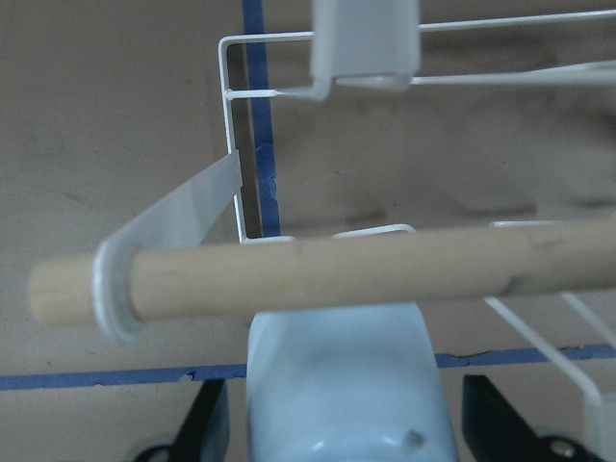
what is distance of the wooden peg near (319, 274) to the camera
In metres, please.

0.076 m

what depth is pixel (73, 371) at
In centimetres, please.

27.7 cm

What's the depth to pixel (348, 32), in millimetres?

82 mm

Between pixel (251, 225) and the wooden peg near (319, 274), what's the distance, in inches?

7.1 in

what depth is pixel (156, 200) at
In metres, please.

0.250 m

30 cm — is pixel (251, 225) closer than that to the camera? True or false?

true

